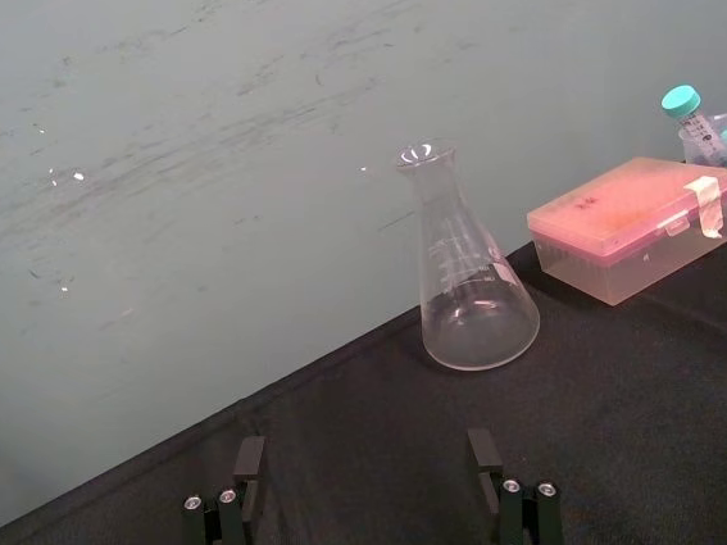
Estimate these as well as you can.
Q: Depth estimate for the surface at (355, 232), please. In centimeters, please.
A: 64.2
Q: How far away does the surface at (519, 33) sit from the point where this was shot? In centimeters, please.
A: 62.4
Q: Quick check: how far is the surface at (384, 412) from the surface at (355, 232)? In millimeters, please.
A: 337
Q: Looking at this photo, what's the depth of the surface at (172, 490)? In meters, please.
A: 0.353
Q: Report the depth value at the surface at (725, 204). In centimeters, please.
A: 33.1
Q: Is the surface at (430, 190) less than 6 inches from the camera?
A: No
